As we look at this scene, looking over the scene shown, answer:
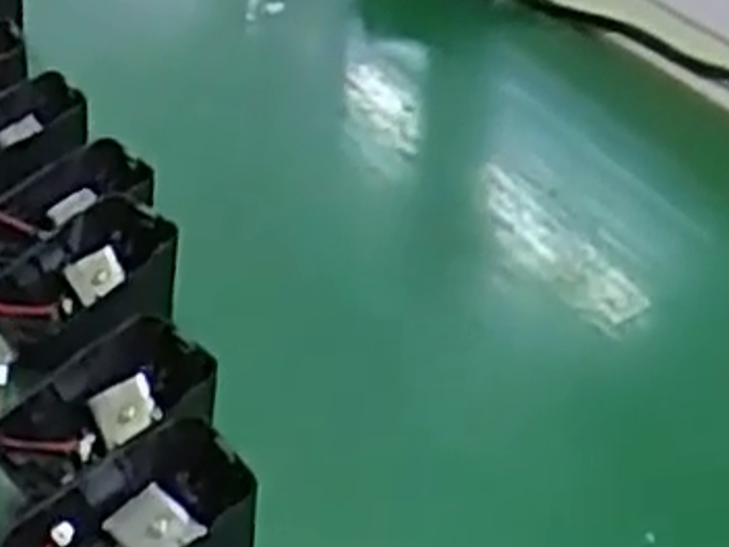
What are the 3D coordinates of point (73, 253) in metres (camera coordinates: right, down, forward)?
(-0.107, -0.007, 0.505)

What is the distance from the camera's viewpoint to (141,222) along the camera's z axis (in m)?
0.50

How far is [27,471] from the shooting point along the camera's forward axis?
1.403 feet

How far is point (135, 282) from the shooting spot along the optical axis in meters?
0.48

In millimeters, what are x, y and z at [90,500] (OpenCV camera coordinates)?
(-79, 66, 396)

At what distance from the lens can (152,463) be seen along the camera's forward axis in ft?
1.29

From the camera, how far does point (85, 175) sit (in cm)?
54.6

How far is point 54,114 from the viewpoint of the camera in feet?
1.94

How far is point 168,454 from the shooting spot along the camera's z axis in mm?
394

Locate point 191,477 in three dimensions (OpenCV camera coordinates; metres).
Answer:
(-0.049, 0.058, 0.389)

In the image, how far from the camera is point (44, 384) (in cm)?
44.0

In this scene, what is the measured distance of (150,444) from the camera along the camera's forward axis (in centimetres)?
39.6
